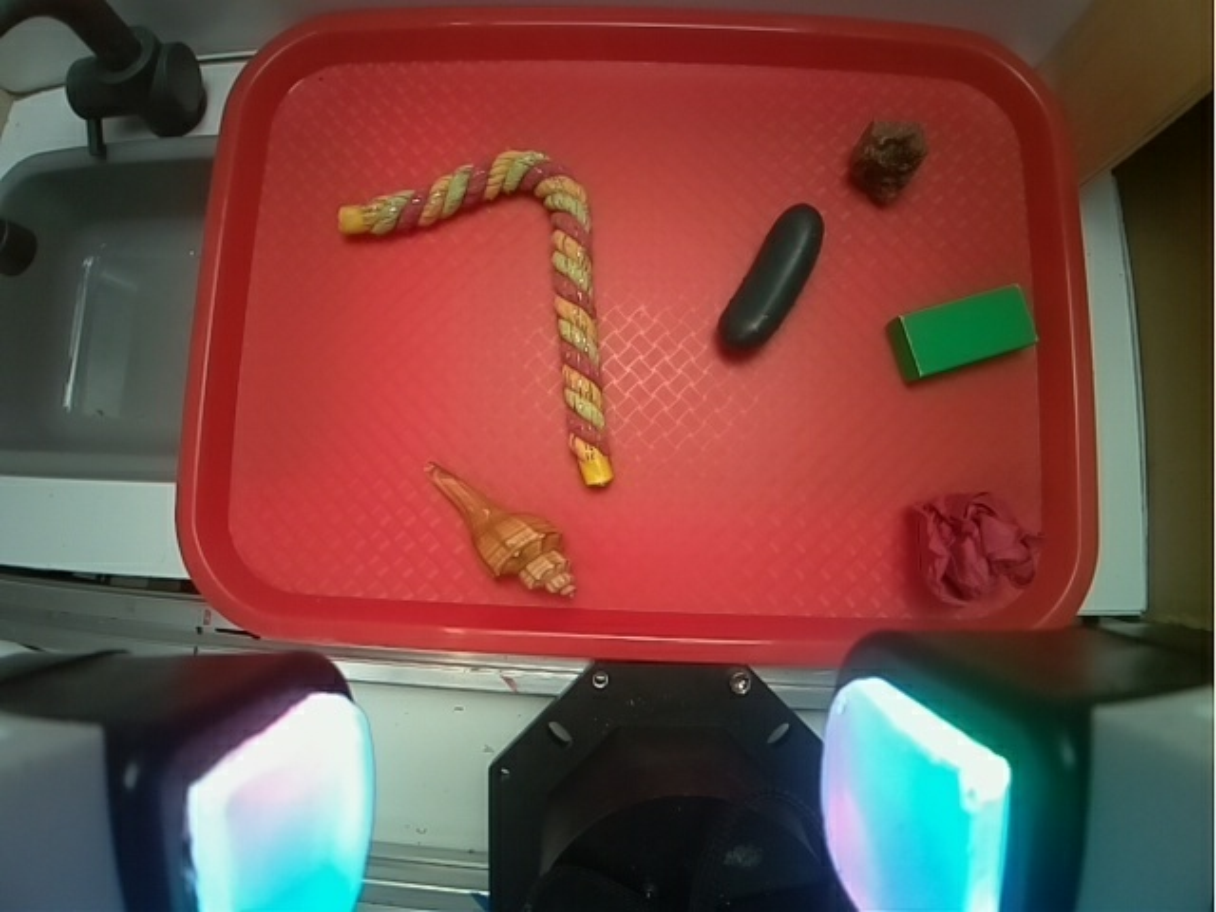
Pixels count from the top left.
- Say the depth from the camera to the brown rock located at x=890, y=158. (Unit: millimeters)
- That's 274 millimeters.
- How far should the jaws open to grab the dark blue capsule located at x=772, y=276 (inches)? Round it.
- Roughly 1 inch.
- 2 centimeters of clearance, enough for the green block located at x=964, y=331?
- no
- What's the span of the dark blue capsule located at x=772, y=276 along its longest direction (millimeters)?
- Estimated 78 millimeters.
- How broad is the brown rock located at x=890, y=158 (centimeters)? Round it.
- 3 centimeters, roughly.
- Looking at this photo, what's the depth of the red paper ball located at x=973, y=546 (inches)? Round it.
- Its depth is about 10 inches.
